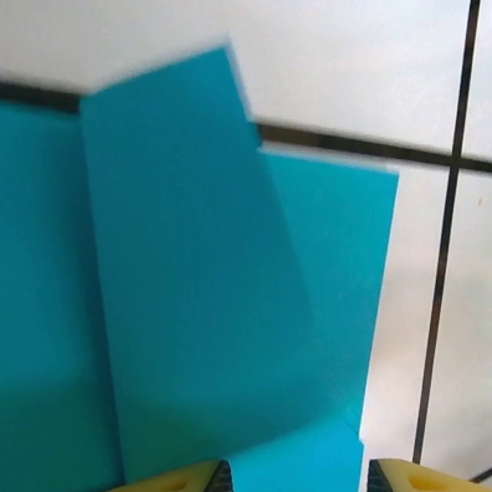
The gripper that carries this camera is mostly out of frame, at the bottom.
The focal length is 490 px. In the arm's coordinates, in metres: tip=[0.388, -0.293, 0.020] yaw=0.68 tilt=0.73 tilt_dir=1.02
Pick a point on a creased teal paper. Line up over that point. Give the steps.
Creased teal paper: at (8, 434)
Where the gripper would land: (272, 462)
Gap right in the image ≈ -0.045 m
Gap up in the image ≈ 0.021 m
Image right, in the arm's axes = (cos(yaw), sin(yaw)) = (cos(0.68), sin(0.68)) = (0.778, 0.629)
Image up, in the arm's axes = (-sin(yaw), cos(yaw)) = (-0.629, 0.778)
Move = gap right · image right + gap up · image up = -0.045 · (0.778, 0.629) + 0.021 · (-0.629, 0.778) = (-0.048, -0.012) m
New position = tip + move = (0.388, -0.293) + (-0.048, -0.012) = (0.340, -0.305) m
Distance to move = √((-0.048)² + (-0.012)²) = 0.049 m
Already lined up (within 0.02 m)? 0.049 ≥ 0.02, so no
